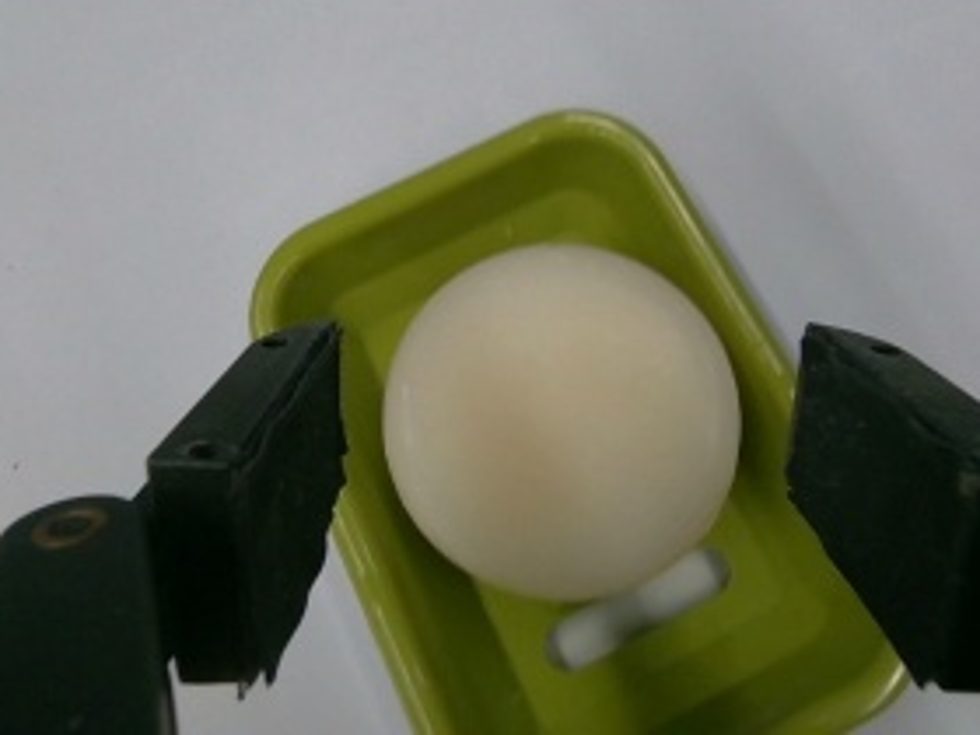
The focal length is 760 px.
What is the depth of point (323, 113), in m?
0.204
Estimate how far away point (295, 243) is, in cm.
15.5
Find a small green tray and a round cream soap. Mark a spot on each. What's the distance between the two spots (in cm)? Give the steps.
Small green tray: at (768, 663), depth ≈ 14.6 cm
Round cream soap: at (561, 404), depth ≈ 13.1 cm
Gap in the image plane ≈ 6.7 cm
Depth gap = 14.6 - 13.1 = 1.5 cm
Total distance = √(gap in the image plane² + depth gap²) = √(6.7² + 1.5²) = 6.9 cm
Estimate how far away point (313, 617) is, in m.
0.170
